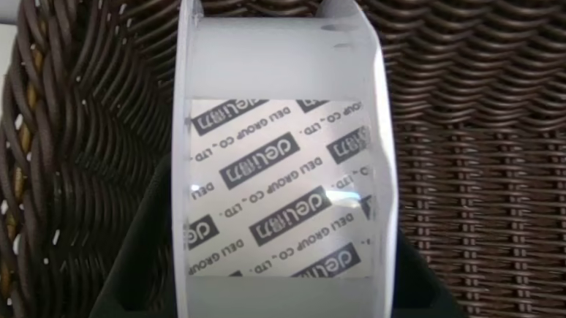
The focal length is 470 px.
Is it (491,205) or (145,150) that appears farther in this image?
(491,205)

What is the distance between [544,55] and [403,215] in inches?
3.28

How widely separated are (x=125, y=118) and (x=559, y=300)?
203 millimetres

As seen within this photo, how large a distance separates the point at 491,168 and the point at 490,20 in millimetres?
83

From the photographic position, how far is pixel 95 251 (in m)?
0.146

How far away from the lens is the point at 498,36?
182 millimetres

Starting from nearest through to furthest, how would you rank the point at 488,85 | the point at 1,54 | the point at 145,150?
the point at 145,150, the point at 488,85, the point at 1,54

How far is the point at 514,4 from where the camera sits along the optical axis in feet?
0.558

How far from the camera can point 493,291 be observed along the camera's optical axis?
0.221m

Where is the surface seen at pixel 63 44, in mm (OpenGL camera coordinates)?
(-62, 33, -127)

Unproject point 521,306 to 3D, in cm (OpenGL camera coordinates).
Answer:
(10.4, -6.6, -22.1)

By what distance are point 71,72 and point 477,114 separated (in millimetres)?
180

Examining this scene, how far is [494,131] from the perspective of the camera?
0.782 ft

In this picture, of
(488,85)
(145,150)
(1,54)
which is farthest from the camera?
(1,54)

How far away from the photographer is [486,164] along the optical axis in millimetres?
235

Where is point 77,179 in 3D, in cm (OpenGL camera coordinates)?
(-6.2, -0.6, -13.6)

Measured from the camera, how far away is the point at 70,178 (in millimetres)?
132

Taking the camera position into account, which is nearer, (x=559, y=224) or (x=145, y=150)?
(x=145, y=150)

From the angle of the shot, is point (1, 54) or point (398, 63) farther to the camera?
point (1, 54)

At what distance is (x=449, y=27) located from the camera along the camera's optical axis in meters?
0.178

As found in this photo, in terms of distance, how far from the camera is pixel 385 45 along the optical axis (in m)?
0.190

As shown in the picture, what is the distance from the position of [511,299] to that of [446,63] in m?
0.109
